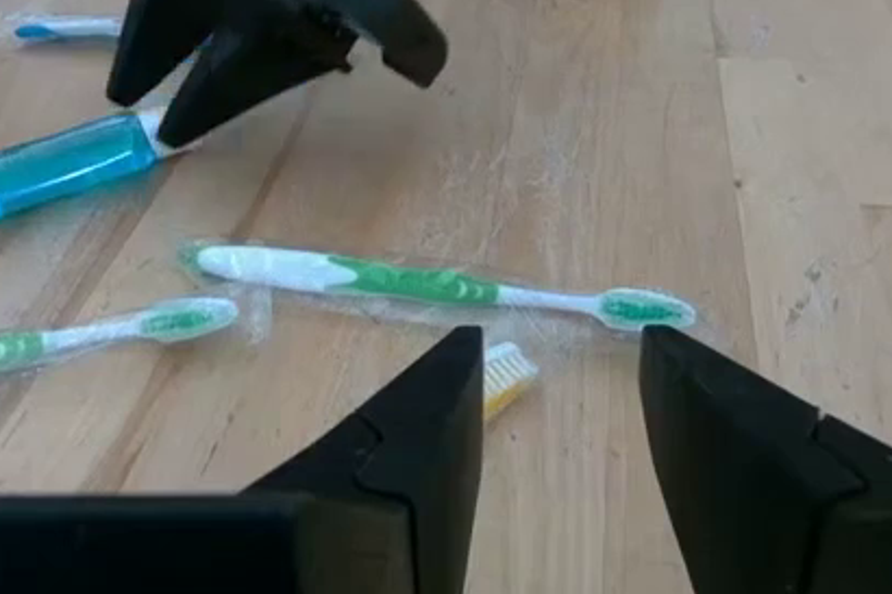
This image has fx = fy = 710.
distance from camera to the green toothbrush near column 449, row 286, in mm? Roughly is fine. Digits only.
243

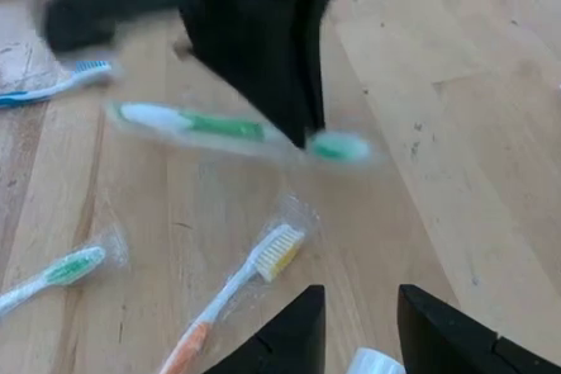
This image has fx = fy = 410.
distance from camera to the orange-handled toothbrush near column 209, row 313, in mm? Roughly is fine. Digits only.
203

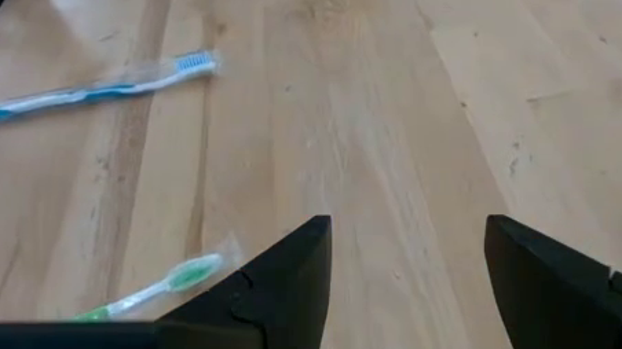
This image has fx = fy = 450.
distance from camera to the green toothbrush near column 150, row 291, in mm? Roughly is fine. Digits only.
246

